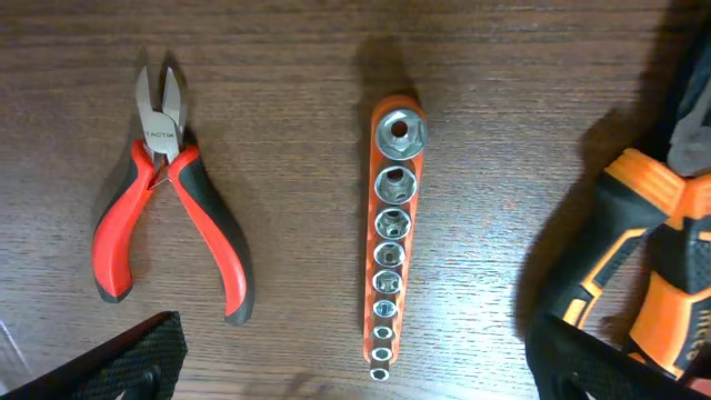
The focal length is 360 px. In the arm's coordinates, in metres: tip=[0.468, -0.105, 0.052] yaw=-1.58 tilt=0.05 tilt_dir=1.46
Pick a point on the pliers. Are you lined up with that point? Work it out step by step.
Pliers: at (159, 148)
Going straight down, the gripper lands at: (360, 224)
Error right in the picture ~ -0.073 m
Error up in the picture ~ 0.033 m
Picture right, in the arm's axes = (cos(yaw), sin(yaw)) = (cos(-1.58), sin(-1.58)) = (-0.009, -1.000)
Picture up, in the arm's axes = (-sin(yaw), cos(yaw)) = (1.000, -0.009)
Move = error right * picture right + error up * picture up = -0.073 * (-0.009, -1.000) + 0.033 * (1.000, -0.009) = (0.034, 0.073) m
Goal = tip + move = (0.468, -0.105) + (0.034, 0.073) = (0.502, -0.032) m
Length of the move = sqrt(0.034**2 + 0.073**2) = 0.081 m
Lined up (within 0.02 m)? 0.081 >= 0.02, so no
